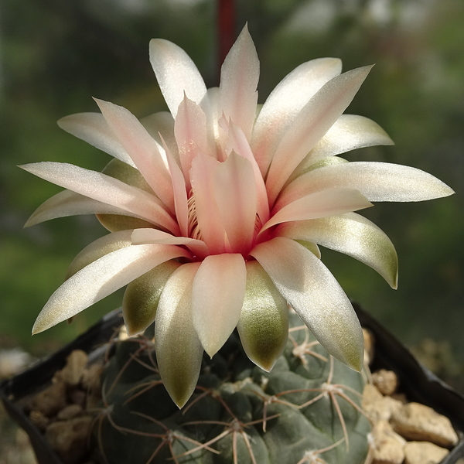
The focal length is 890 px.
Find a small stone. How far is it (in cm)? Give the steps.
Position in the image: (423, 425)
Edge pixels: (393, 414), (457, 438)
Apparent span = √((457 − 393)² + (438 − 414)²) = 68 px
Real span ≈ 1.2 cm
Depth = focal length × real span / apparent span = 890 × 1.2 / 68 = 15.7 cm
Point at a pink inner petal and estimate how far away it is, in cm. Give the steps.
Position in the image: (247, 153)
Edge pixels: (231, 121), (268, 218)
Apparent span = √((268 − 231)² + (218 − 121)²) = 104 px
Real span ≈ 1.3 cm
Depth = focal length × real span / apparent span = 890 × 1.3 / 104 = 11.1 cm
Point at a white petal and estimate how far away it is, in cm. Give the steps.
Position in the image: (369, 182)
Edge pixels: (290, 183), (452, 191)
Apparent span = √((452 − 290)² + (191 − 183)²) = 162 px
Real span ≈ 2.1 cm
Depth = focal length × real span / apparent span = 890 × 2.1 / 162 = 11.5 cm
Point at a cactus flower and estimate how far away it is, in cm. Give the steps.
Position in the image: (229, 209)
Edge pixels: (37, 318), (417, 169)
Apparent span = √((417 − 37)² + (318 − 169)²) = 408 px
Real span ≈ 5.4 cm
Depth = focal length × real span / apparent span = 890 × 5.4 / 408 = 11.8 cm
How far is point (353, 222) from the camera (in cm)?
11.7
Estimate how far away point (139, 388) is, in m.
0.136
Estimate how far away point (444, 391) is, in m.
0.153
